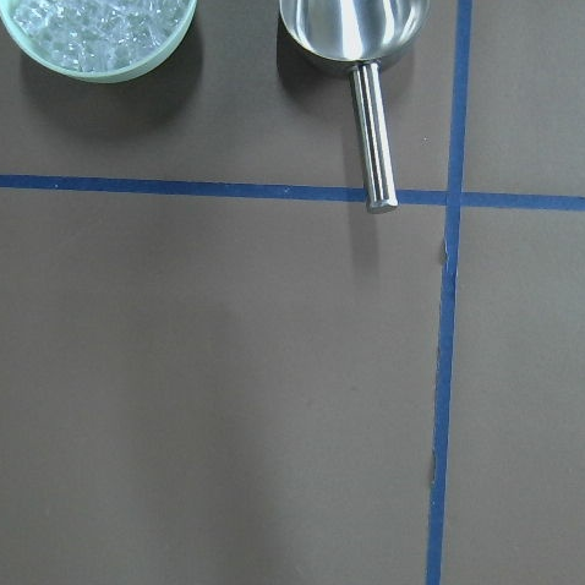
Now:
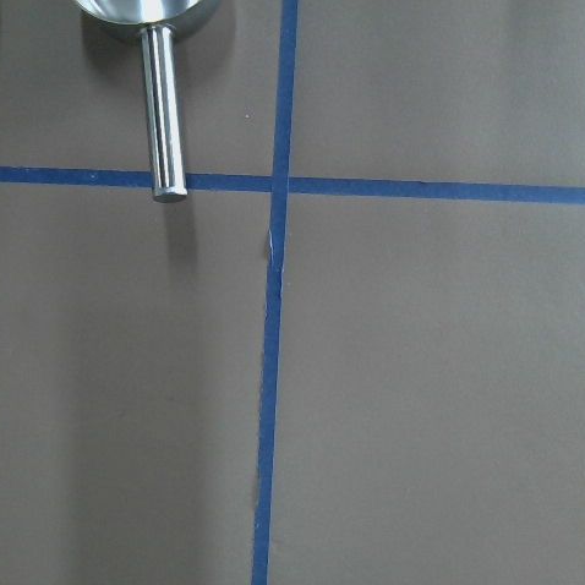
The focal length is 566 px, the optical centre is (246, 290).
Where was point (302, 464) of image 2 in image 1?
[474, 447]
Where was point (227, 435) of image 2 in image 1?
[405, 421]
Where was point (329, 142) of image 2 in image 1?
[498, 162]
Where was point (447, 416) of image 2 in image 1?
out of view
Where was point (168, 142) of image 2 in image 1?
[381, 161]
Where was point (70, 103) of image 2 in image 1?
[266, 127]
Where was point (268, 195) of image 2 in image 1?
[443, 207]
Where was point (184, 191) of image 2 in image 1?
[395, 203]
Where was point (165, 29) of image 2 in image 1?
[374, 65]
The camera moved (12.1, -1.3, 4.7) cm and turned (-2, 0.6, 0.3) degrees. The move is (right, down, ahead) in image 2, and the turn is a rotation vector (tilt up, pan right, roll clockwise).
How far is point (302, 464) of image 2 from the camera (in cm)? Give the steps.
Same point in image 1: (474, 447)
Lens distortion: small
With the camera's turn undone = (474, 447) rotated by (2, -0.6, -0.3) degrees = (466, 424)
Disparity in x = 466 − 302 = 164 px
Pixels from centre = 466 − 246 = 220 px
Depth = (focal length × move right − pixels from centre × move ahead) ÷ disparity = (566 × 12.1 − 220 × 4.7) ÷ 164 = (6848.6 − 1034) ÷ 164 = 5814.6 ÷ 164 = 35.5 cm
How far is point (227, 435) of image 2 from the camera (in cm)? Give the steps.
Same point in image 1: (405, 421)
Lens distortion: small
With the camera's turn undone = (405, 421) rotated by (2, -0.6, -0.3) degrees = (398, 399)
Disparity in x = 398 − 227 = 171 px
Pixels from centre = 398 − 246 = 152 px
Depth = (focal length × move right − pixels from centre × move ahead) ÷ disparity = (566 × 12.1 − 152 × 4.7) ÷ 171 = (6848.6 − 714.4) ÷ 171 = 6134.2 ÷ 171 = 35.9 cm
